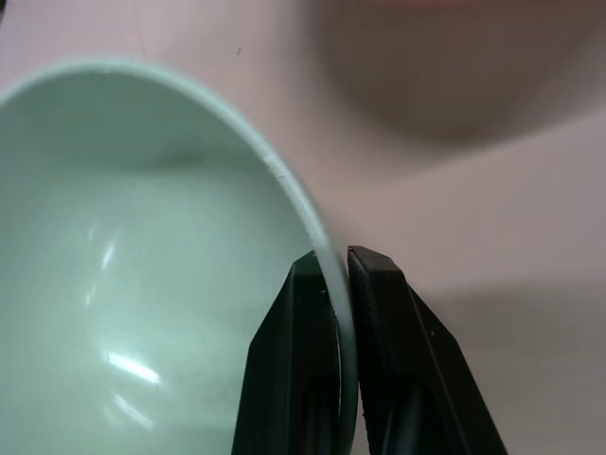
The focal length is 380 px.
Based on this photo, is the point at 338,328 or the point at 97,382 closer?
the point at 338,328

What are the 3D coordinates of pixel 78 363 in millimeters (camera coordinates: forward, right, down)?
(144, -88, 52)

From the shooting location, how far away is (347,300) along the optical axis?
73mm

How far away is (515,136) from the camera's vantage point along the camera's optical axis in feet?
0.357

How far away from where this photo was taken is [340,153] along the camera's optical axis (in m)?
0.146

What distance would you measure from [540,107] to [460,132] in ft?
0.073

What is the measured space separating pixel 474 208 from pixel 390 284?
0.204ft

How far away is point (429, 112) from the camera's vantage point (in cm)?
12.5

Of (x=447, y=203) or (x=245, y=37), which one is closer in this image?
(x=447, y=203)

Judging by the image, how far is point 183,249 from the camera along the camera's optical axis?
0.134 m

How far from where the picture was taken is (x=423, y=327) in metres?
0.066

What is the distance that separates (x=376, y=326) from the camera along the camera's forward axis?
0.065 metres

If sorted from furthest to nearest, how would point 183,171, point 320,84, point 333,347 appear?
point 320,84
point 183,171
point 333,347

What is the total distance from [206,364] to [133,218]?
0.060 meters

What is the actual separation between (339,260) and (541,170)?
71mm

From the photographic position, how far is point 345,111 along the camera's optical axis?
0.479 feet

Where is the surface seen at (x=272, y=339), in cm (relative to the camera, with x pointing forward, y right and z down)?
(6.5, -0.5, 1.9)

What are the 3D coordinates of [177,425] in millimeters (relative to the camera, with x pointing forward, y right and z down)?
(133, -45, 70)

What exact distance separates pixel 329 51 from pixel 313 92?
17mm

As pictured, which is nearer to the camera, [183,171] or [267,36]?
[183,171]

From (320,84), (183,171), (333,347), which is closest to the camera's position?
(333,347)

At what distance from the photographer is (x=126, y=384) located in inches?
5.61

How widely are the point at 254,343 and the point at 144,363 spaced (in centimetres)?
9.6
